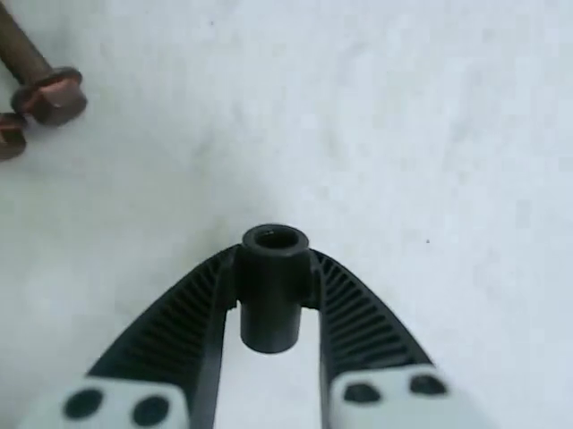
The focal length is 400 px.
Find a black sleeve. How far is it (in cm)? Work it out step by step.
Position in the image: (270, 308)
Opposite edges: (277, 224), (277, 352)
Size in the image = 352 − 224 = 128 px
Physical size ≈ 4.0 cm
Distance = focal length × physical size / size in the image = 400 × 4.0 / 128 = 12.5 cm
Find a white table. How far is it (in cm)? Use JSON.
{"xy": [430, 134], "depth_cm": 15.7}
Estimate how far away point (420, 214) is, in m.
0.161
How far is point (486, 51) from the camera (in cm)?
15.6
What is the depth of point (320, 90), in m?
0.148
